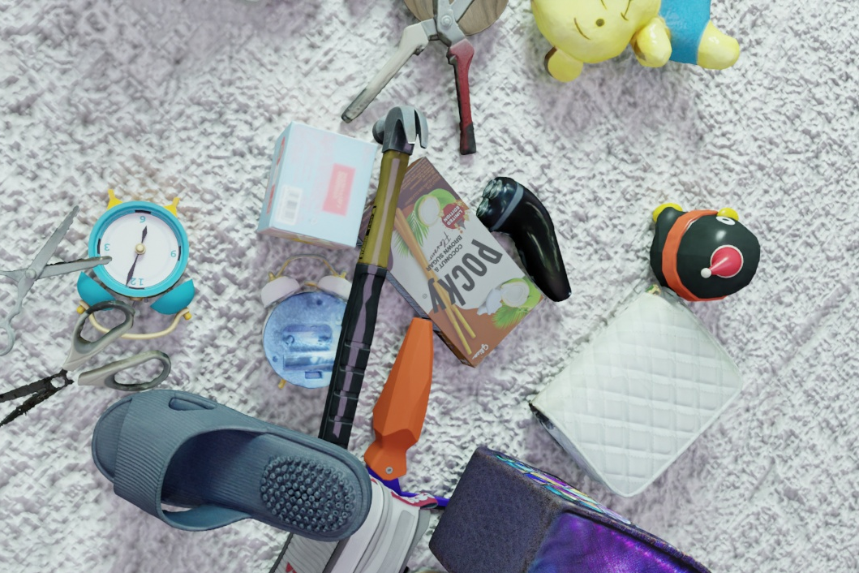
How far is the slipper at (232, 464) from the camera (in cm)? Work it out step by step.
Opposite edges: (95, 425), (364, 521)
Actual span across the line of sight ≈ 23.0 cm
Apparent span = √((364 − 95)² + (521 − 425)²) = 286 px
Focal length ≈ 740 px
Depth = focal length × actual span / apparent span = 740 × 23.0 / 286 = 59.5 cm
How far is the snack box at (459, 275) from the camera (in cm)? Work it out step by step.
Opposite edges: (405, 174), (527, 315)
Actual span across the line of sight ≈ 18.4 cm
Apparent span = √((527 − 405)² + (315 − 174)²) = 186 px
Depth = focal length × actual span / apparent span = 740 × 18.4 / 186 = 73.2 cm
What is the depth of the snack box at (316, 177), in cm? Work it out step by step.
Opposite edges: (330, 131), (305, 242)
Actual span across the line of sight ≈ 10.2 cm
Apparent span = √((330 − 305)² + (242 − 131)²) = 114 px
Depth = focal length × actual span / apparent span = 740 × 10.2 / 114 = 66.2 cm
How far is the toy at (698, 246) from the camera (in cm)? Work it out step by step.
Opposite edges: (650, 252), (760, 252)
Actual span across the line of sight ≈ 11.3 cm
Apparent span = 760 − 650 = 110 px
Depth = focal length × actual span / apparent span = 740 × 11.3 / 110 = 76.0 cm
